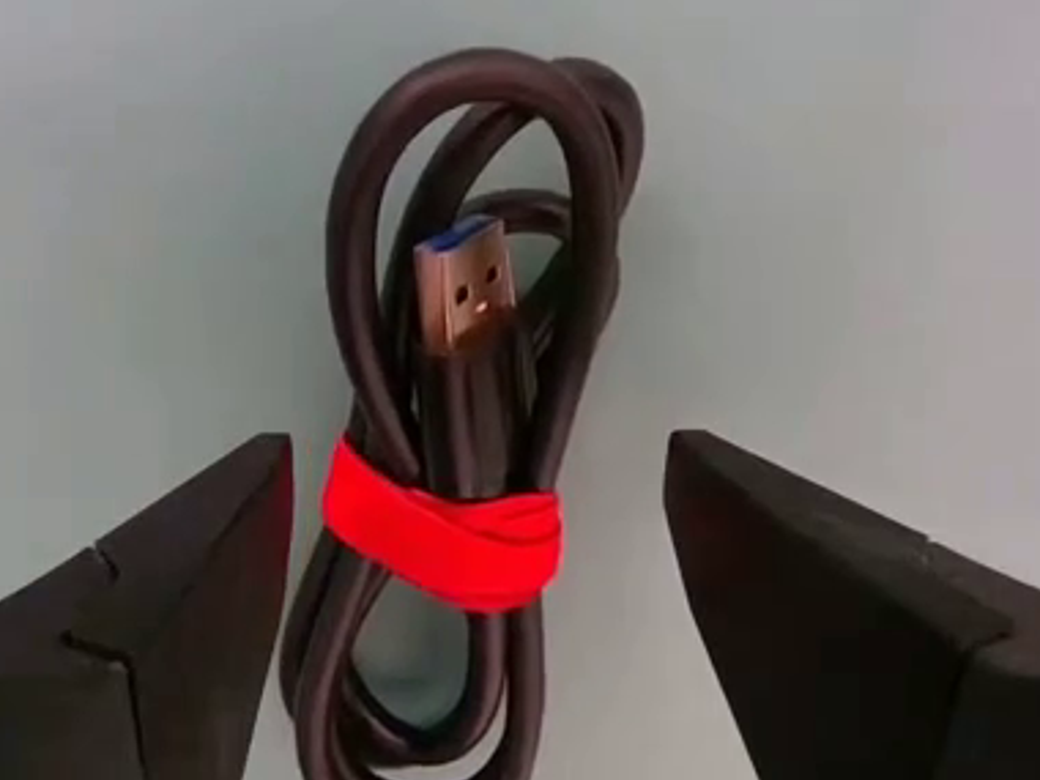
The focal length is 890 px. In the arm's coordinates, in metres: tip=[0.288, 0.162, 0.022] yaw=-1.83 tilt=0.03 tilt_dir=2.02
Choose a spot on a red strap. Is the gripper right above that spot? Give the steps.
Red strap: at (472, 551)
Where the gripper would land: (501, 484)
Error right in the image: about -0.003 m
Error up in the image: about -0.008 m
Image right, in the arm's axes = (cos(yaw), sin(yaw)) = (cos(-1.83), sin(-1.83)) = (-0.256, -0.967)
Image up, in the arm's axes = (-sin(yaw), cos(yaw)) = (0.967, -0.256)
Move = error right * image right + error up * image up = -0.003 * (-0.256, -0.967) + (-0.008) * (0.967, -0.256) = (-0.007, 0.005) m
Goal = tip + move = (0.288, 0.162) + (-0.007, 0.005) = (0.281, 0.167) m
Distance to move = sqrt((-0.007)^2 + 0.005^2) = 0.009 m
Lined up (within 0.02 m)? 0.009 < 0.02, so yes
